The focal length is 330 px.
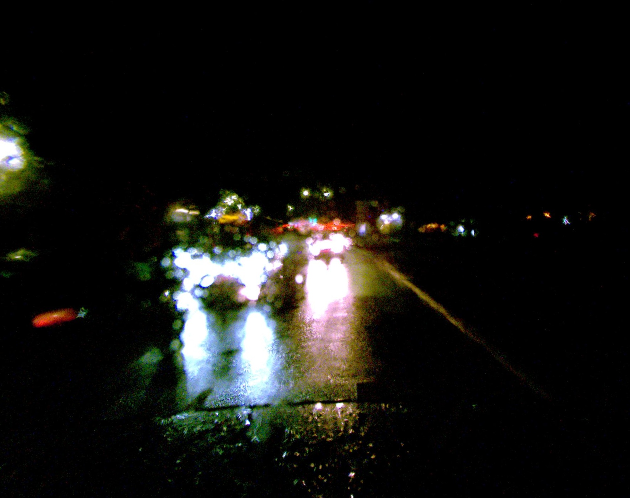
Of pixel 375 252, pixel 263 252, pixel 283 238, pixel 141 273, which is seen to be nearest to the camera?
pixel 141 273

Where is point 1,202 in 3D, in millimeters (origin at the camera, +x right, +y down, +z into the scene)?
(-10562, -1621, 12472)

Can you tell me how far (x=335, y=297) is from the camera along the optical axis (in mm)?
8585

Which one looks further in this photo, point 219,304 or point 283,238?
point 283,238

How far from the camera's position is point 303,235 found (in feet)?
257

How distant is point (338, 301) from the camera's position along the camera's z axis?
8.03 metres

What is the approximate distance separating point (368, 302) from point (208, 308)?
3865 mm

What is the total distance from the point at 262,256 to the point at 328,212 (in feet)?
198

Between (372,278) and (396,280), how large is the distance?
3.26 ft

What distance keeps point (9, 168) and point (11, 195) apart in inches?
36.5

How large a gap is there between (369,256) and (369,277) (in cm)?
818

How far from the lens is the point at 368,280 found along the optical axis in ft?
36.0

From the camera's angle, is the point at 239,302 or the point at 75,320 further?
the point at 239,302

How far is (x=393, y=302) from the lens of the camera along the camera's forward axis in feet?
25.1

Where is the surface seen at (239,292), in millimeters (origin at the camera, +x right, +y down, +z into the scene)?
(-1839, 1093, 8532)

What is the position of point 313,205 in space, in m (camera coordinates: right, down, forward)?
(0.02, -10.46, 78.21)

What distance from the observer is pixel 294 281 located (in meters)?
11.7

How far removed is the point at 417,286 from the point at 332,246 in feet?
39.6

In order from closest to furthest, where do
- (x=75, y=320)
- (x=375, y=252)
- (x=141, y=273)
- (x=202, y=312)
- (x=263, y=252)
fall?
(x=75, y=320) < (x=141, y=273) < (x=202, y=312) < (x=263, y=252) < (x=375, y=252)

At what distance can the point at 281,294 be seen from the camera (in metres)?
9.43

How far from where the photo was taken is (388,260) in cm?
1586

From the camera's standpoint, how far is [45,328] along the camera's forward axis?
9.79ft

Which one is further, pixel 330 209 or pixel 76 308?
pixel 330 209
